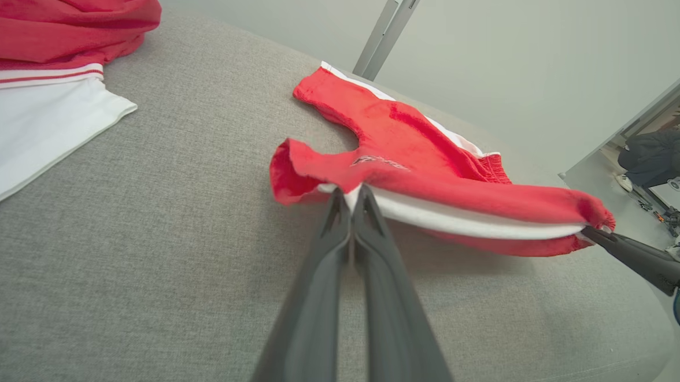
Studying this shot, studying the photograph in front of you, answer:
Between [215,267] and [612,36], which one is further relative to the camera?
[612,36]

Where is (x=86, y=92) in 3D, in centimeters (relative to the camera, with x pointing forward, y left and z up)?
(20.4, 19.2, 7.5)

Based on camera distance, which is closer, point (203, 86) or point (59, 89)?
point (59, 89)

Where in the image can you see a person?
(661, 156)

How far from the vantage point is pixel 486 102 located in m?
0.92

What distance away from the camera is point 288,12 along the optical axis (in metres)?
0.67

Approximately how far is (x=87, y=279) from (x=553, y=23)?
43.04 inches

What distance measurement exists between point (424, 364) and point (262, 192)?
193 millimetres

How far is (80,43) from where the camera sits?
212 mm

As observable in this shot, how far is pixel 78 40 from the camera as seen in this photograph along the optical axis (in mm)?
211

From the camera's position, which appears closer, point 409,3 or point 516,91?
point 409,3

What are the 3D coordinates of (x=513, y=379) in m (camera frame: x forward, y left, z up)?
(0.249, -0.154, -0.169)

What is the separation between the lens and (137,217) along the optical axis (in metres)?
0.18

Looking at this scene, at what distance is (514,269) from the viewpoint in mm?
311

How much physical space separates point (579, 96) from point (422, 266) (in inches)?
42.99

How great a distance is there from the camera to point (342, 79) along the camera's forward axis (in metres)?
0.40

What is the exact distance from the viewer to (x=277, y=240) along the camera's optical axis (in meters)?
0.21

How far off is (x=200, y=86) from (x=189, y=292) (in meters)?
0.20
